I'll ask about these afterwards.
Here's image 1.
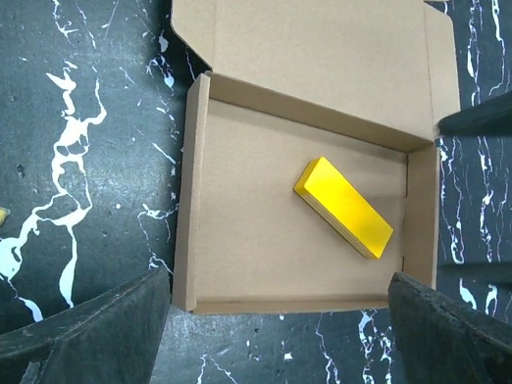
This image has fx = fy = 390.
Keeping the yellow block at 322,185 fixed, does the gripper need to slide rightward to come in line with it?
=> yes
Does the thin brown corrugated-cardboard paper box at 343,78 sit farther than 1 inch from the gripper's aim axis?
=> yes
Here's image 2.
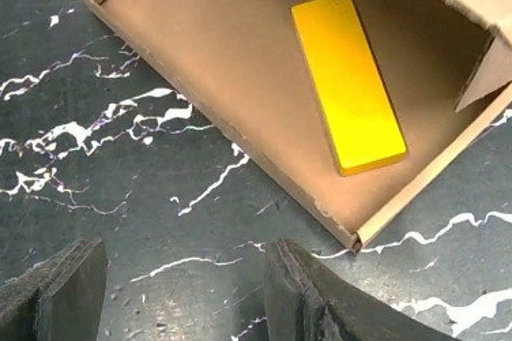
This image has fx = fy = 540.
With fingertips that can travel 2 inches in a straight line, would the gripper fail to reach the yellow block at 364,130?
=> yes
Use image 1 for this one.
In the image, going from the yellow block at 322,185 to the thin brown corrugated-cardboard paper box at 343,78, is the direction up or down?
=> up
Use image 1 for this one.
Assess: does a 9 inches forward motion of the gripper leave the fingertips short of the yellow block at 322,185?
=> no
